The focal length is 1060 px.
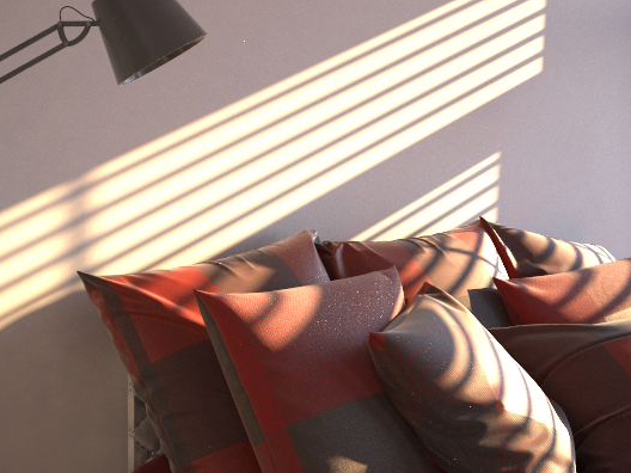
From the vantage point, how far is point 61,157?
8.27 ft

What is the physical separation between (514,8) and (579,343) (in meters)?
1.29

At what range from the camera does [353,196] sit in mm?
3168

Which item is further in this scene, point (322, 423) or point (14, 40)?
point (14, 40)

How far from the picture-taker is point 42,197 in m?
2.50

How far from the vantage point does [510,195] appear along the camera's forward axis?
3.64 metres

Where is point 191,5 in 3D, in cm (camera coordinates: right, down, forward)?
(-32, -60, 272)

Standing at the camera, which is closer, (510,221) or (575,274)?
(575,274)

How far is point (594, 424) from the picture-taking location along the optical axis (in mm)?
2568

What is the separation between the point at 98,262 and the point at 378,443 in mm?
854

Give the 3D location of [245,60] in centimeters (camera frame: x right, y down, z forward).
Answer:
(-19, -47, 285)

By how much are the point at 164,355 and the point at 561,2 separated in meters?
2.06

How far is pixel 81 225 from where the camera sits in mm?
2577

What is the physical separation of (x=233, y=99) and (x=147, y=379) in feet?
2.75

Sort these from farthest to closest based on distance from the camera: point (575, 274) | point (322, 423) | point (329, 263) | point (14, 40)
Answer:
point (575, 274) > point (329, 263) > point (14, 40) > point (322, 423)

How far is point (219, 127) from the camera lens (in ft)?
9.25

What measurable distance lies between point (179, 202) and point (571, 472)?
3.82 ft

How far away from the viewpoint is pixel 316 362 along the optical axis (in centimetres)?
227

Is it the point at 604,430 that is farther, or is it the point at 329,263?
the point at 329,263

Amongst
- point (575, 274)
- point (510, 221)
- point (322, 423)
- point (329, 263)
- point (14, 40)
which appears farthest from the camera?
point (510, 221)

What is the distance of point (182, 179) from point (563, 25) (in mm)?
1639

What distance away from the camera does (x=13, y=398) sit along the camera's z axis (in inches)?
98.5

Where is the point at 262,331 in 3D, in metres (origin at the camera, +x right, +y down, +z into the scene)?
(-0.11, 0.20, 2.24)
